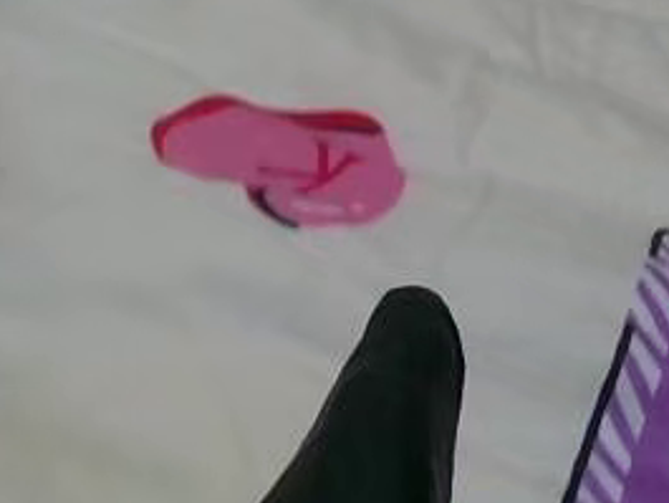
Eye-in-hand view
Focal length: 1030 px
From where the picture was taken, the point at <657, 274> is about 0.262 meters away.
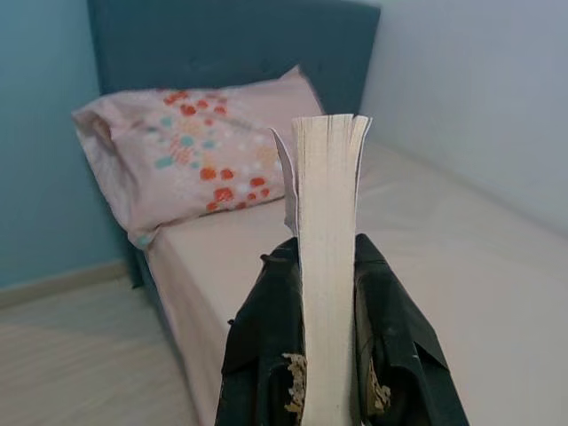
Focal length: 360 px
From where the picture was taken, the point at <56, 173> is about 0.940 meters away.
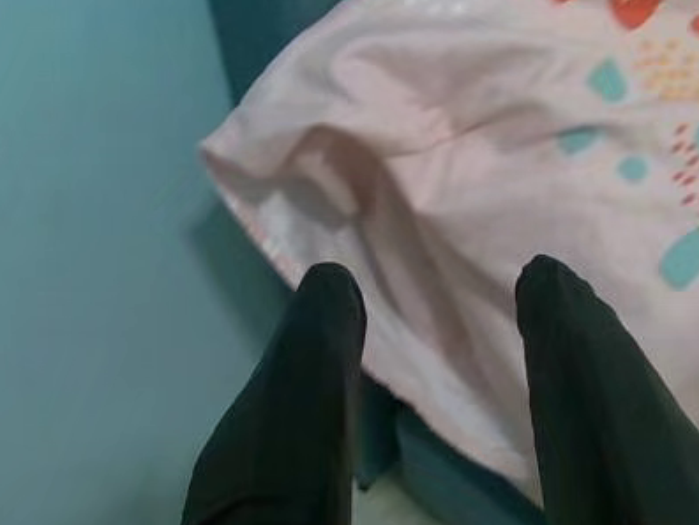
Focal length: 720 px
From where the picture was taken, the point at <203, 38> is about 0.475 meters away.
